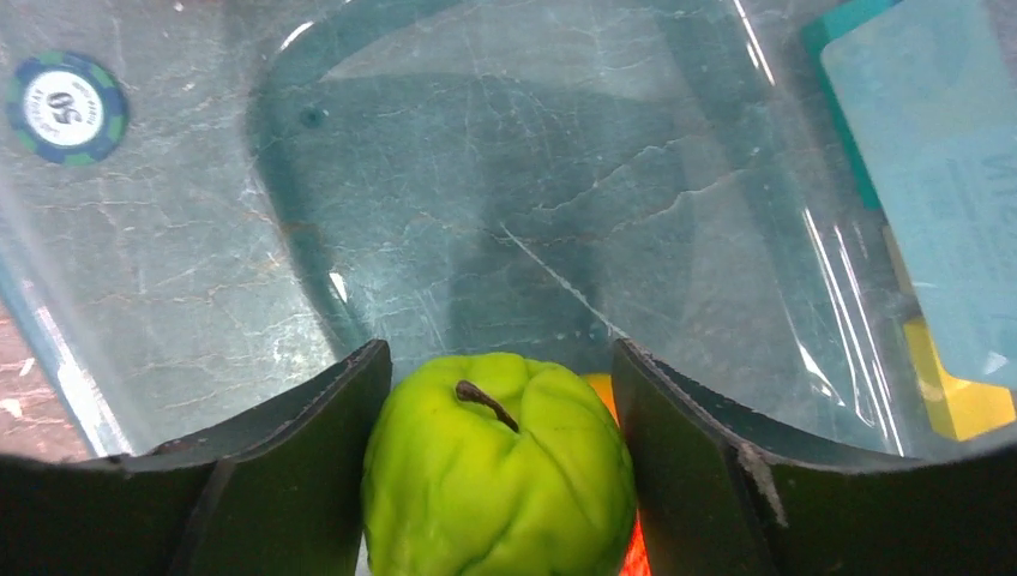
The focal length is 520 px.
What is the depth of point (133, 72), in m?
0.186
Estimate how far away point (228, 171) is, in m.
0.192
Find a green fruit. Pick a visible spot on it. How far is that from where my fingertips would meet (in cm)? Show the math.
Where the fingertips would meet: pixel (501, 349), depth ~ 14.9 cm
Green fruit: pixel (499, 497), depth ~ 9.3 cm
Ahead = object depth - fingertip depth = 9.3 - 14.9 = -5.6 cm
Right of the fingertips ~ 0.0 cm
Down from the fingertips ~ 2.0 cm
Distance = sqrt(ahead**2 + right**2 + down**2) = sqrt((-5.6)**2 + 0.0**2 + 2.0**2) = 5.9 cm
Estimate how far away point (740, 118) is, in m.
0.198
